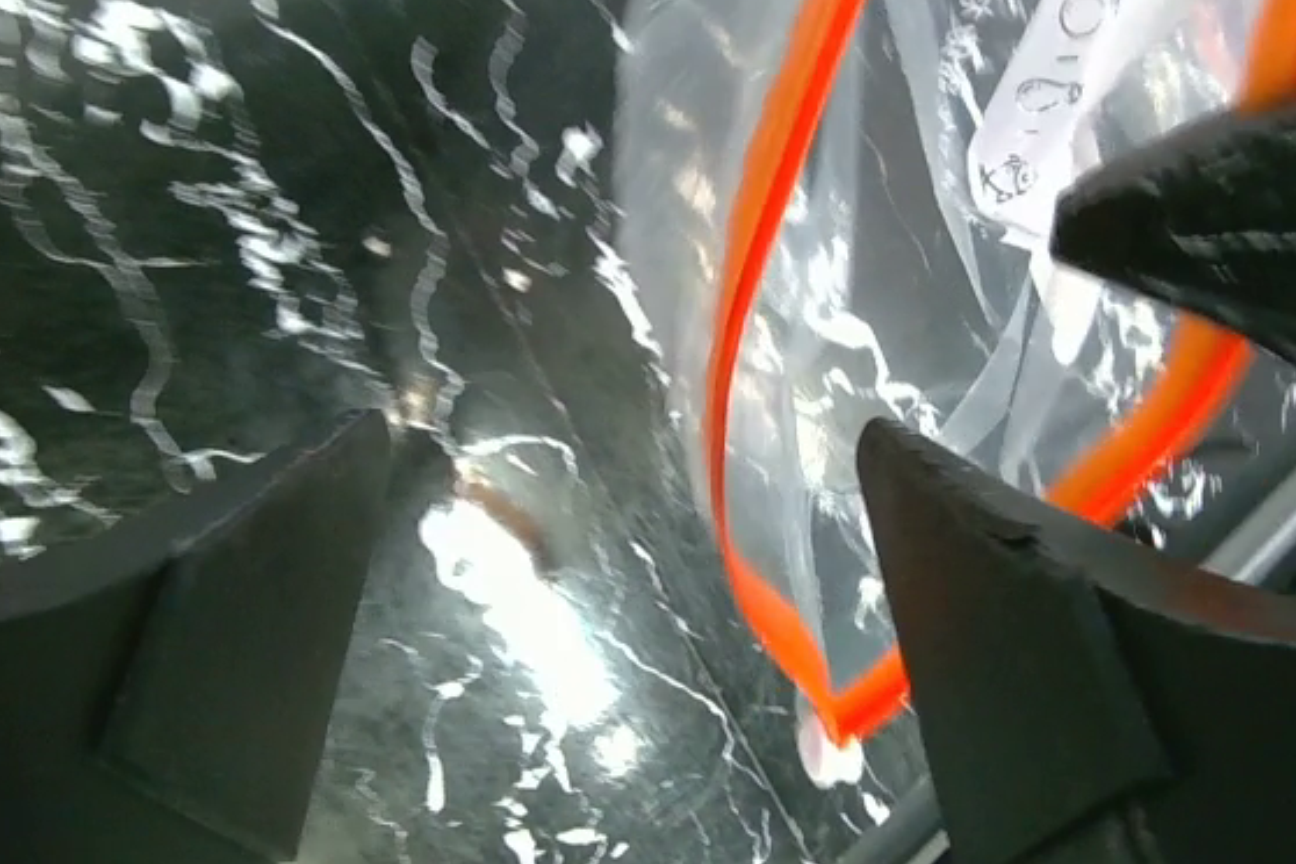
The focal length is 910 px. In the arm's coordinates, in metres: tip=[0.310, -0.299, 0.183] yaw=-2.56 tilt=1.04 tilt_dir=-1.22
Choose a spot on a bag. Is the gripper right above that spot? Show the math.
Bag: at (841, 270)
Going straight down, the gripper lands at: (438, 441)
Error right in the picture ≈ 0.161 m
Error up in the picture ≈ 0.071 m
Picture right, in the arm's axes = (cos(yaw), sin(yaw)) = (cos(-2.56), sin(-2.56)) = (-0.836, -0.549)
Picture up, in the arm's axes = (-sin(yaw), cos(yaw)) = (0.549, -0.836)
Move = error right · picture right + error up · picture up = 0.161 · (-0.836, -0.549) + 0.071 · (0.549, -0.836) = (-0.096, -0.148) m
Target = tip + move = (0.310, -0.299) + (-0.096, -0.148) = (0.214, -0.447) m
Distance to move = √((-0.096)² + (-0.148)²) = 0.176 m
Lined up (within 0.02 m)? 0.176 ≥ 0.02, so no
